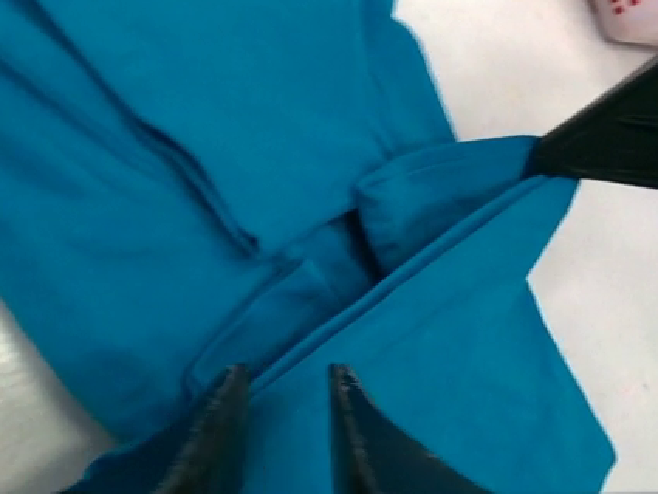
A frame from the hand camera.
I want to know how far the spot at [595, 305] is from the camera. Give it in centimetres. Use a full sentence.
Along the camera's viewing axis, the spot at [595, 305] is 38.2 cm out.
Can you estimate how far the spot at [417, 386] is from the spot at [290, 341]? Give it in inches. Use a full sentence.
The spot at [417, 386] lies at a distance from the spot at [290, 341] of about 2.3 in.
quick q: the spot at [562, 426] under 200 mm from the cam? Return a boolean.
False
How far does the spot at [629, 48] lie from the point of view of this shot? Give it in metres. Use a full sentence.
From the lens, the spot at [629, 48] is about 0.560 m away.
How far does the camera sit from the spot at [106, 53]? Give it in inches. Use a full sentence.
The camera sees the spot at [106, 53] at a depth of 7.5 in.
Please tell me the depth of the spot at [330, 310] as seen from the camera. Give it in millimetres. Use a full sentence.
The spot at [330, 310] has a depth from the camera of 225 mm.
